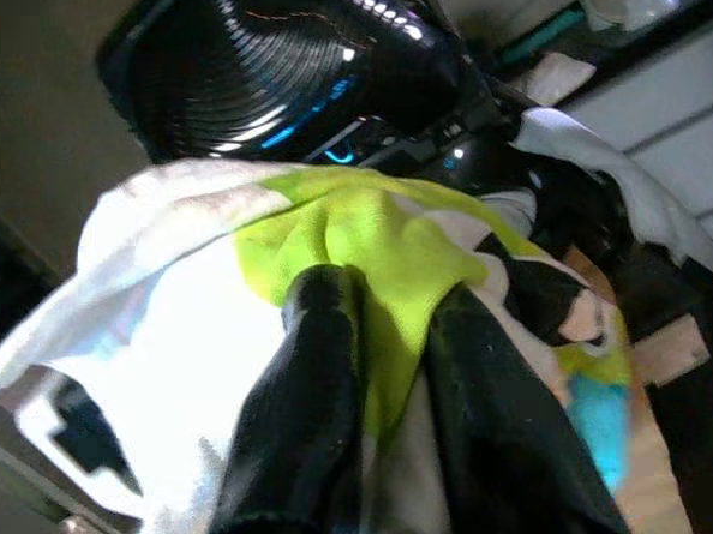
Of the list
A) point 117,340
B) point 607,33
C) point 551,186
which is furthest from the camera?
point 607,33

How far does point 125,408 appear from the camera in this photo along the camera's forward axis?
0.445ft

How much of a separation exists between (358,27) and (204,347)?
1.913ft

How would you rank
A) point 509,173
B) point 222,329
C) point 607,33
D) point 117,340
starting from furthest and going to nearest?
1. point 607,33
2. point 509,173
3. point 117,340
4. point 222,329

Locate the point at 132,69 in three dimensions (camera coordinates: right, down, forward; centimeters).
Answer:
(-31.7, -27.9, 66.1)

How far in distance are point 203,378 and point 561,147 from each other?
0.454 metres

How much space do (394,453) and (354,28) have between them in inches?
24.66

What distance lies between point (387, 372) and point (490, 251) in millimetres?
59

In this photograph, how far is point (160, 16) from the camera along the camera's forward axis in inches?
24.63

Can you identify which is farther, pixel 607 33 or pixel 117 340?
pixel 607 33

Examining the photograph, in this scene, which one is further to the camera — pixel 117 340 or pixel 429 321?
pixel 117 340

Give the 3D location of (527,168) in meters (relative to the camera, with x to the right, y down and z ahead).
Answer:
(0.190, -0.110, 0.538)

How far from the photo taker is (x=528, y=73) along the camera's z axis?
95.8cm

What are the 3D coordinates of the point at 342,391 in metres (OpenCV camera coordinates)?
(-0.002, 0.016, 0.061)

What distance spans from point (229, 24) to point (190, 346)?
63.3cm

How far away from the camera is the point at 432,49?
23.38 inches

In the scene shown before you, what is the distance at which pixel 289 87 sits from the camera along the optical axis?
25.85 inches

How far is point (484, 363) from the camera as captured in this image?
0.216 ft

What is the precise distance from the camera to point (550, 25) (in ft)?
3.536

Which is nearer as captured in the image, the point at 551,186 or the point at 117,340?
the point at 117,340

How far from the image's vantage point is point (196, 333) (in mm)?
120

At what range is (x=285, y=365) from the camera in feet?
0.213

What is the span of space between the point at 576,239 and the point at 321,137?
39.4 cm
